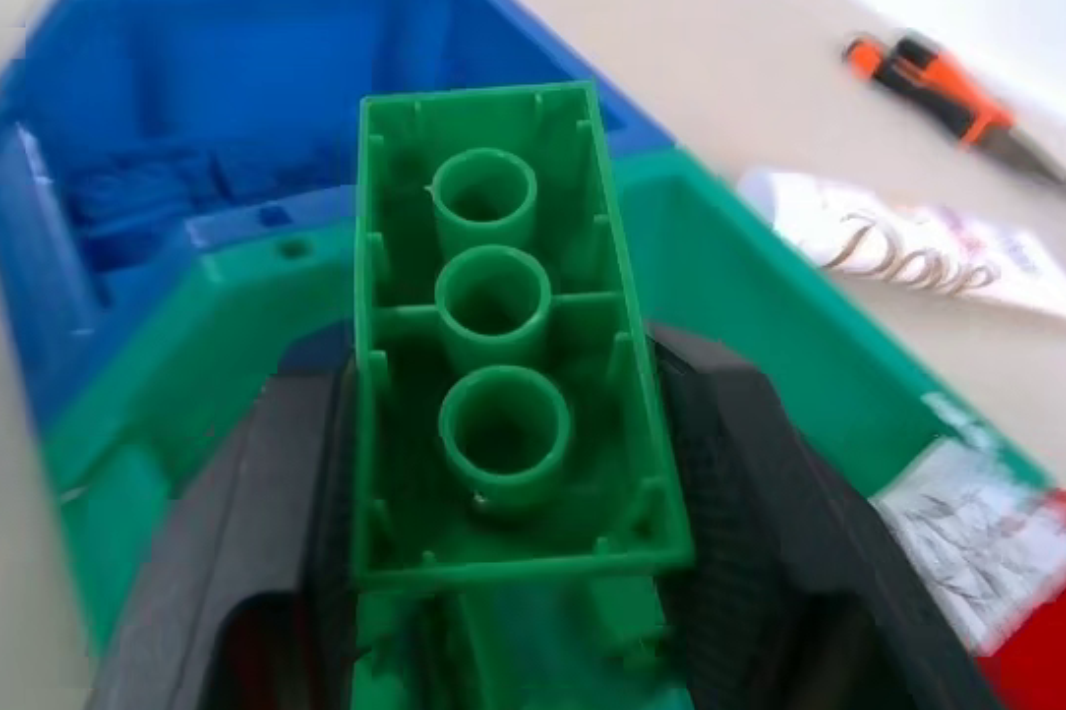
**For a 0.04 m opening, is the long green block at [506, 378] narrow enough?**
Yes

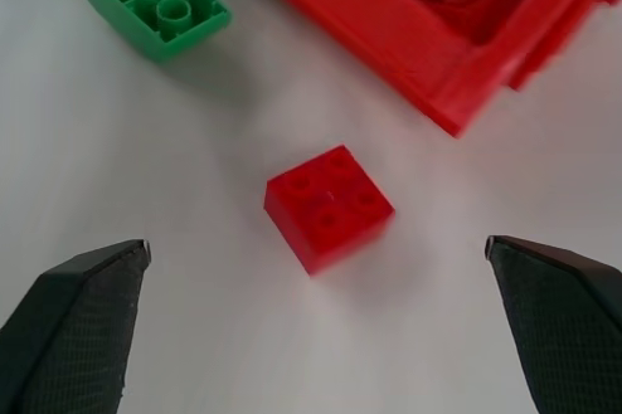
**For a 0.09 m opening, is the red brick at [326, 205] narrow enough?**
Yes

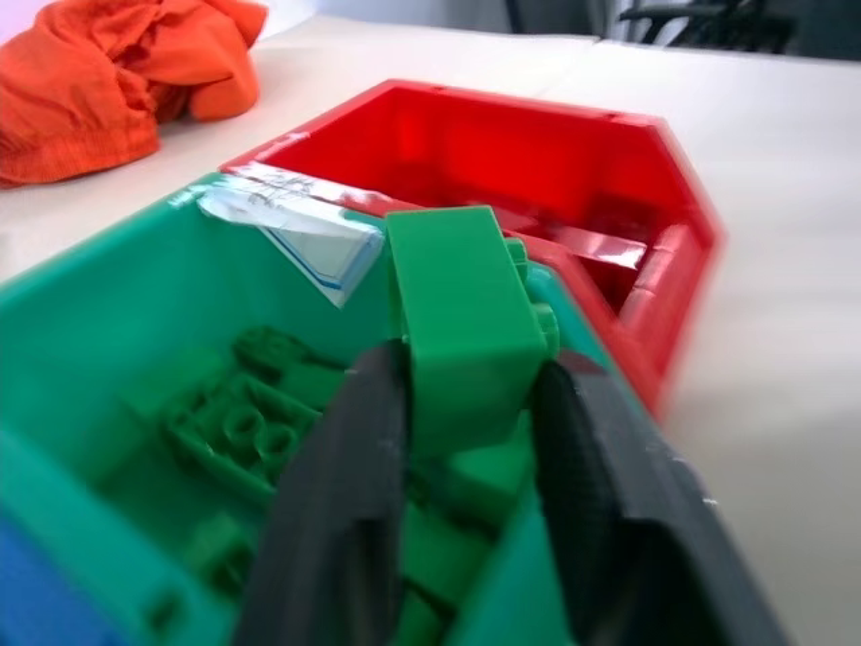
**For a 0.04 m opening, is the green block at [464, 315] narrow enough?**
Yes

